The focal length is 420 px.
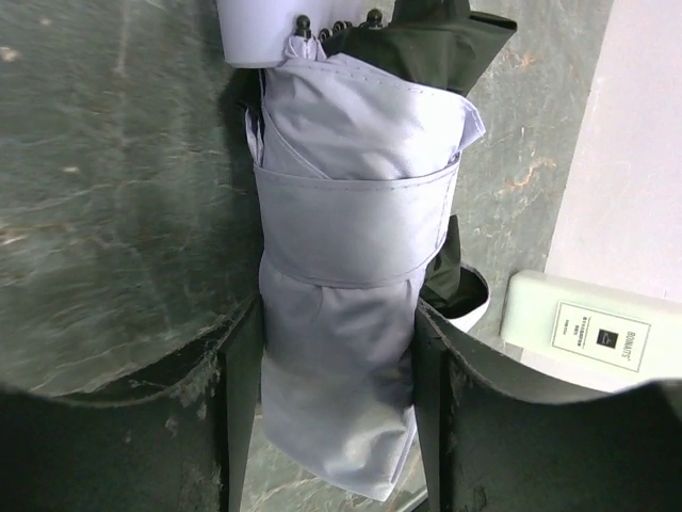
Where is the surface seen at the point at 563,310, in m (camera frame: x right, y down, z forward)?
(0.214, 0.051, 0.397)

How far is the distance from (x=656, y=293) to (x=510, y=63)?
38.3 cm

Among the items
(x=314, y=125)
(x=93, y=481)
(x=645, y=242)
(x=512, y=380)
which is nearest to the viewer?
(x=93, y=481)

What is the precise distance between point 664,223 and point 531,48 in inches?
12.98

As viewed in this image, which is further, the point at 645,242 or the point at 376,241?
the point at 645,242

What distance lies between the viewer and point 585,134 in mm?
558

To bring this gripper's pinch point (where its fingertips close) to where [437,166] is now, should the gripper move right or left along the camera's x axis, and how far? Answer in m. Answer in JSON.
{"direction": "right", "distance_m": 0.027}

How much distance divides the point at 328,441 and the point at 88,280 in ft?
0.284

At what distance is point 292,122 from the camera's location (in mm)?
105

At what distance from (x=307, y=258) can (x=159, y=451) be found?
0.065m

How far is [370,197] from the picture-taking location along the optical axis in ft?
0.347

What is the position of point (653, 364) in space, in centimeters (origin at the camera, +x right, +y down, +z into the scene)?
(27.1, 9.2, 35.5)

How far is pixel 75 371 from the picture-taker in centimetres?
11.3

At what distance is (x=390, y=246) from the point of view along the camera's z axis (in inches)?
4.38

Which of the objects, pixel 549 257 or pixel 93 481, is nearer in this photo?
pixel 93 481

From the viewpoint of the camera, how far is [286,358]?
0.434 ft

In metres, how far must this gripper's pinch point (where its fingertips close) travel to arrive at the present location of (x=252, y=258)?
0.035

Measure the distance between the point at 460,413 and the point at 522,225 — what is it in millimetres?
387

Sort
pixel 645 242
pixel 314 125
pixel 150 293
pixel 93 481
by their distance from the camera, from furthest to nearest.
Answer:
pixel 645 242 → pixel 150 293 → pixel 314 125 → pixel 93 481

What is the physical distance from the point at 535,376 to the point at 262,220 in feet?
0.276

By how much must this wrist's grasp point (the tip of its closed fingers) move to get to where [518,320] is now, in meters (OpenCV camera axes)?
(0.186, 0.047, 0.277)

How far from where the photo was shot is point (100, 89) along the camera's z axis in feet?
0.337

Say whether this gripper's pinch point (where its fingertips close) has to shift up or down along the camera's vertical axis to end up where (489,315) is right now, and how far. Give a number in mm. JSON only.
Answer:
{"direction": "down", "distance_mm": 38}

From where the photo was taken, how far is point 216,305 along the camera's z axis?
0.145 meters

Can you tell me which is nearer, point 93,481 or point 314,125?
point 93,481

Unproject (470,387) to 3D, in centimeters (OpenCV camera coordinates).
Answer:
(2.4, 2.4, 7.7)

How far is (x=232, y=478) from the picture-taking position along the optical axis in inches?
4.12
